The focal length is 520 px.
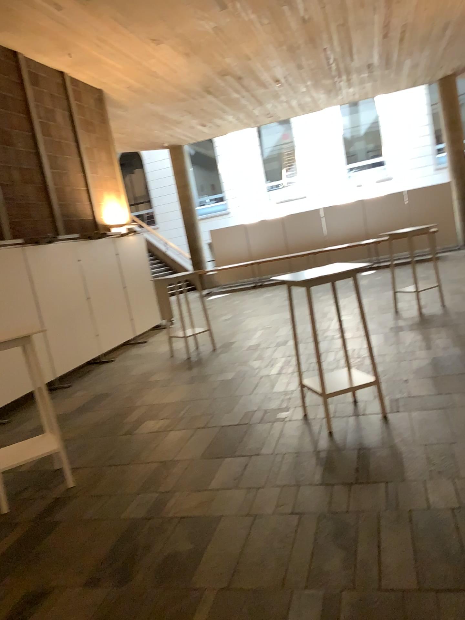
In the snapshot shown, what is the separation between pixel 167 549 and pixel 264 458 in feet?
3.62

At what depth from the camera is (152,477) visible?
3674 millimetres

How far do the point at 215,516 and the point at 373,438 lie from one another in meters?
1.31

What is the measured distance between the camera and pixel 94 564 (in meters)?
2.73

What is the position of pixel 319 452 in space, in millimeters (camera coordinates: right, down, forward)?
(613, 1039, 3582)

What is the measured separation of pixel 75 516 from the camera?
3301mm

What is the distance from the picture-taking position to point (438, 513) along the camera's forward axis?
2643 mm

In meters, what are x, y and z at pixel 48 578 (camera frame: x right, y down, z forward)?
(-0.95, 1.44, 2.69)

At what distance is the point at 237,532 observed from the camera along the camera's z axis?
2787mm

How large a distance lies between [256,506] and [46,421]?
1706 mm

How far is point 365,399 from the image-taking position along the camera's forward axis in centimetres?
442

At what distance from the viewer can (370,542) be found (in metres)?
2.50

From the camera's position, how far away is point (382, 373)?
4938 mm

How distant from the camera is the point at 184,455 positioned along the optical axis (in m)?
3.95

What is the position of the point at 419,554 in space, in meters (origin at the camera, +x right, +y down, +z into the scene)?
(0.86, 1.15, 2.35)
